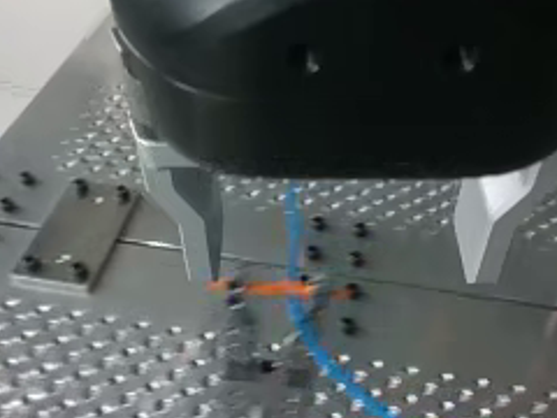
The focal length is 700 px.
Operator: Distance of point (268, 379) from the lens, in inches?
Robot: ~9.5 inches
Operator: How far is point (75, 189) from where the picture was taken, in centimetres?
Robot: ~49.9 centimetres
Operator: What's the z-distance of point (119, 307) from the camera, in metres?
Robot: ~0.426 metres
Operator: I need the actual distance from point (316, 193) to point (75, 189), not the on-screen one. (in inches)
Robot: ~6.8 inches
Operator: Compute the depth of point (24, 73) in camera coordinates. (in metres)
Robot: ~1.842 metres
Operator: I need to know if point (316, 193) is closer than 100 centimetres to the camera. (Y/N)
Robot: Y
